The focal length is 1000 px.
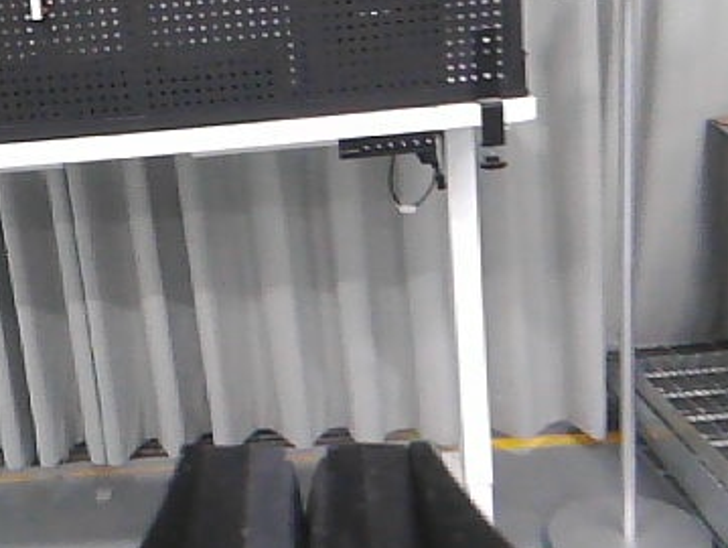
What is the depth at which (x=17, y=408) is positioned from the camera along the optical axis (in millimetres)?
2109

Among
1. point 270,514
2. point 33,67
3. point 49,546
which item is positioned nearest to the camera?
point 270,514

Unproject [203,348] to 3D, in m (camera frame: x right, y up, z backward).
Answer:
(-0.333, -0.154, -2.073)

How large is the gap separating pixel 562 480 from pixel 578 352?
0.270 m

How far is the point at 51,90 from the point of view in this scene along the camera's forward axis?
127.7 centimetres

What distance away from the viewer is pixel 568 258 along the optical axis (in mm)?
2092

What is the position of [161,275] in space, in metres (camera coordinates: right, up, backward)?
(-0.418, -0.002, -2.048)

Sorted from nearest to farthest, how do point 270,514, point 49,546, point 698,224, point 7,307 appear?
point 270,514 < point 49,546 < point 7,307 < point 698,224

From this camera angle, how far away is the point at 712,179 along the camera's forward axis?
2.206 m

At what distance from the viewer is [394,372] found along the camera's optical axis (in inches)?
85.05

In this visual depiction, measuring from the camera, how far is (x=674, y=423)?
1.884 meters

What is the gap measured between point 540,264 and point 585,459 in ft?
1.355

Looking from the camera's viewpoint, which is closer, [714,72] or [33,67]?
[33,67]

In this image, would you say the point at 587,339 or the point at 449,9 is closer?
the point at 449,9

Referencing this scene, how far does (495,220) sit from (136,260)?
73.6 centimetres

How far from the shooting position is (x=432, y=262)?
206.3 cm

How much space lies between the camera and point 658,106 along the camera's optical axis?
2.131 metres

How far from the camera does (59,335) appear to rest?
208.7 centimetres

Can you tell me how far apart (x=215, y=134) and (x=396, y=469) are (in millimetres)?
1209

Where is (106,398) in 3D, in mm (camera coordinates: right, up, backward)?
(-538, -261, -2083)

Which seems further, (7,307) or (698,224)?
(698,224)

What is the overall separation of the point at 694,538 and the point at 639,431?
388 millimetres

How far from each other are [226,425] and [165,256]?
38.4 cm
